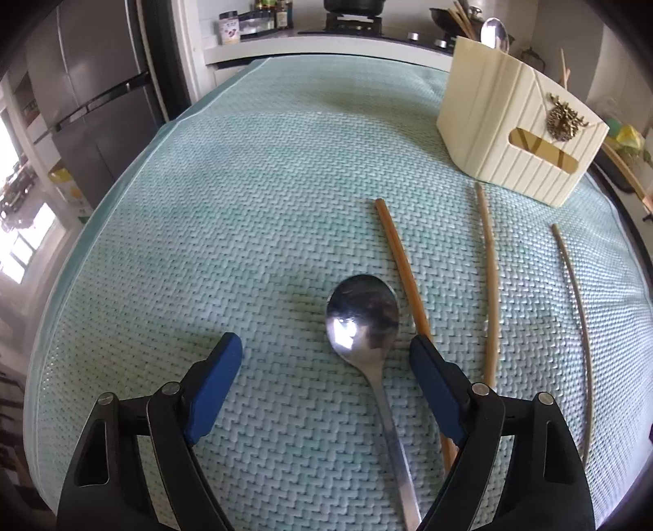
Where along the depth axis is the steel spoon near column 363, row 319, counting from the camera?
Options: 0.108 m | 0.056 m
0.108 m
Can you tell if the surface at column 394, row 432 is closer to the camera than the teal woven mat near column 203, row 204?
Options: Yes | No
Yes
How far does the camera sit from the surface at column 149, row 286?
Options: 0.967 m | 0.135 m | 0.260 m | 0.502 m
0.135 m
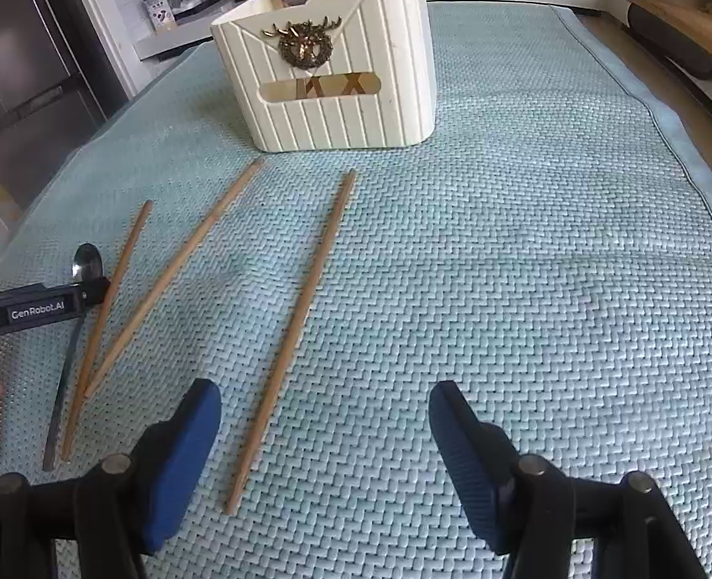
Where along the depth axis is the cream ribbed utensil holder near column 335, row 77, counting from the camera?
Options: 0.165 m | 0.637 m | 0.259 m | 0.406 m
0.259 m
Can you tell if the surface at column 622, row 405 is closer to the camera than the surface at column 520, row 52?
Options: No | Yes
Yes
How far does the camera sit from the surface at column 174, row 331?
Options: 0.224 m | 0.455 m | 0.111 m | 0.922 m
0.224 m
